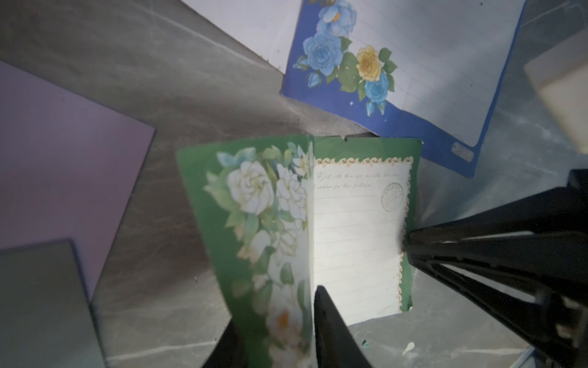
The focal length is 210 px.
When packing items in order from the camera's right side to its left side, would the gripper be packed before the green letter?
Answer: no
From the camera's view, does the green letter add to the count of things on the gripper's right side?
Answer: yes
